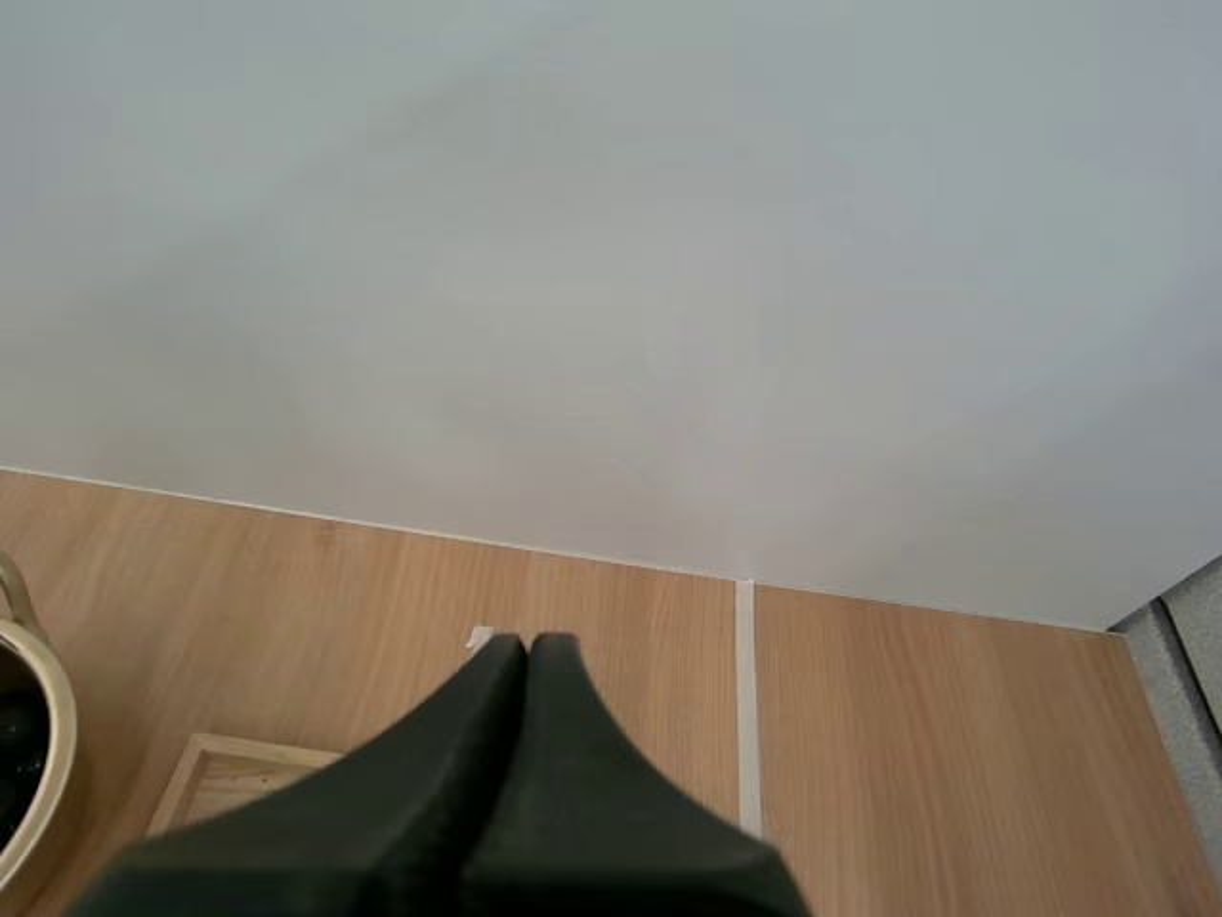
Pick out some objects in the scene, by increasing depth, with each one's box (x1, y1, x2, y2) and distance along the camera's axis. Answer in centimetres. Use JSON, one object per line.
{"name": "beige pot", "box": [0, 552, 82, 915], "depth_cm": 29.8}
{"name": "wooden tray", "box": [147, 734, 340, 835], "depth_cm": 37.4}

